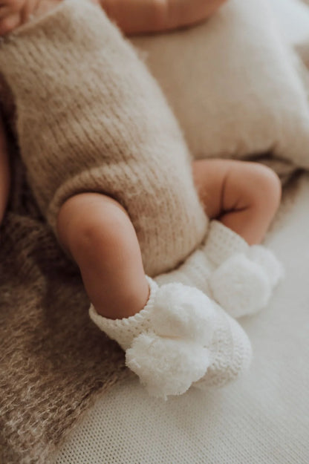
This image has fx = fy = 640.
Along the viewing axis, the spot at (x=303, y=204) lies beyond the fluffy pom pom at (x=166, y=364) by 0.134 metres.
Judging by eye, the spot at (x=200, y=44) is 0.456 metres from the camera.
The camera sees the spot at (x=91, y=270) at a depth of 0.346 metres.
